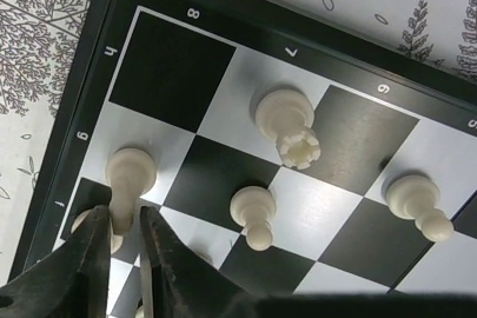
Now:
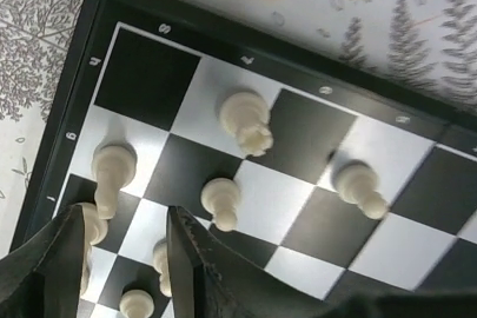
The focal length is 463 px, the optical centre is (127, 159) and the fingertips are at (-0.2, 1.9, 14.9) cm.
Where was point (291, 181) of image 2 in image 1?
[335, 192]
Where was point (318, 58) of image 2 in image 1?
[374, 49]
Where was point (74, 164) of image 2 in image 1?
[86, 167]
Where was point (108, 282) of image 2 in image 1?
[123, 293]
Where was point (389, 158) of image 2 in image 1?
[454, 168]
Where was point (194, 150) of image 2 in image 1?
[224, 154]
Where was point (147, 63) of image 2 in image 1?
[172, 53]
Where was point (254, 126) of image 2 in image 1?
[299, 134]
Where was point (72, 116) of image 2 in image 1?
[84, 113]
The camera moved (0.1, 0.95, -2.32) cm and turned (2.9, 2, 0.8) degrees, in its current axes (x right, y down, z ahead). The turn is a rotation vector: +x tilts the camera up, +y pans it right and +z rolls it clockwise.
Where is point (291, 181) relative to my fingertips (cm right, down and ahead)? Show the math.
In image 1: (335, 192)
Lens distortion: small
With the camera's turn undone = (335, 192) rotated by (-2.9, -2, -0.8) degrees = (317, 212)
Disparity in y = 212 - 181 = 31 px
Pixels from centre = 212 - 159 = 53 px
Depth = (focal length · move down - pixels from centre · move ahead) / disparity = (463 · 0.95 - 53 · (-2.32)) / 31 = (439.85 - (-122.96)) / 31 = 562.81 / 31 = 18.2 cm
Right of the camera = (x - centre x) · depth / focal length = (291 - 127) · 18.2 / 463 = 6.4 cm
Down from the camera = (y - centre y) · depth / focal length = (181 - 159) · 18.2 / 463 = 0.9 cm
Offset = (right, down, depth) - fingertips = (6.4, 0.9, 18.2) - (-0.2, 1.9, 14.9) = (6.6, -1.0, 3.3) cm
Between the fingers? no
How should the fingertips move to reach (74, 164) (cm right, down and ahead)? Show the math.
In image 1: (86, 167)
Lens distortion: small
With the camera's turn undone = (86, 167) rotated by (-2.9, -2, -0.8) degrees = (70, 191)
Disparity in y = 191 - 164 = 27 px
Pixels from centre = 191 - 159 = 32 px
Depth = (focal length · move down - pixels from centre · move ahead) / disparity = (463 · 0.95 - 32 · (-2.32)) / 27 = (439.85 - (-74.24)) / 27 = 514.09 / 27 = 19.0 cm
Right of the camera = (x - centre x) · depth / focal length = (74 - 127) · 19.0 / 463 = -2.2 cm
Down from the camera = (y - centre y) · depth / focal length = (164 - 159) · 19.0 / 463 = 0.2 cm
Offset = (right, down, depth) - fingertips = (-2.2, 0.2, 19.0) - (-0.2, 1.9, 14.9) = (-2.0, -1.7, 4.1) cm
Between the fingers? no
